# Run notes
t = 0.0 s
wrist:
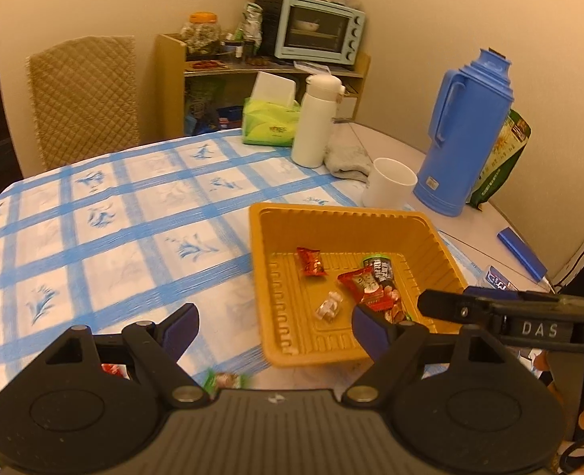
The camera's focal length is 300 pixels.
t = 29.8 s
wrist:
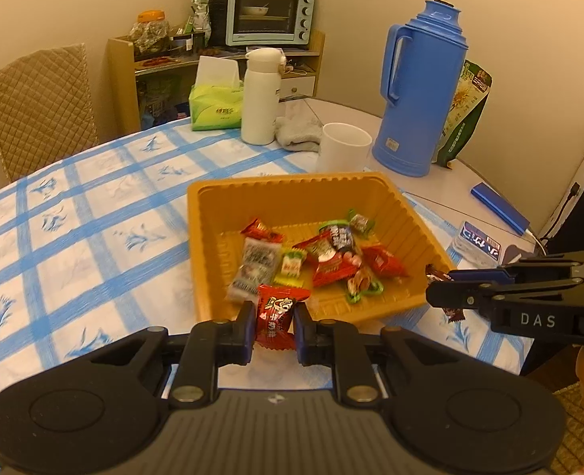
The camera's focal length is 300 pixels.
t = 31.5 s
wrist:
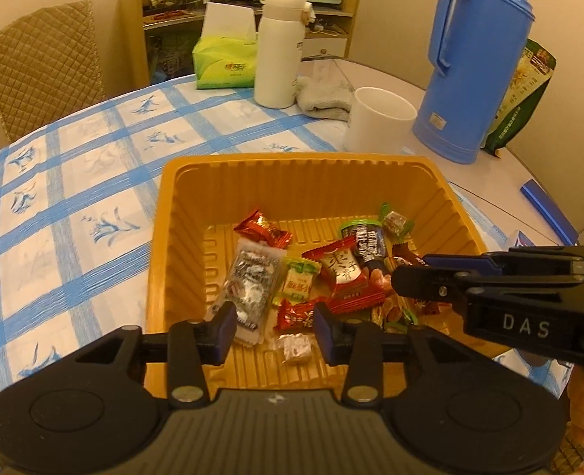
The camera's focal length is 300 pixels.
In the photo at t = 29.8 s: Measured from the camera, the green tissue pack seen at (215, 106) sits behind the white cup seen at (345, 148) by 11.8 cm.
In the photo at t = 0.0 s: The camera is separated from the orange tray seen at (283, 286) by 37.3 cm.
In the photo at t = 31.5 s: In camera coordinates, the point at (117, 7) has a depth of 76.1 cm.
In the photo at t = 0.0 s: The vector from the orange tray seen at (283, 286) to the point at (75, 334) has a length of 30.6 cm.
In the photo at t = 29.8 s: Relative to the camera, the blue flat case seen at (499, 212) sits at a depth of 51.8 cm.
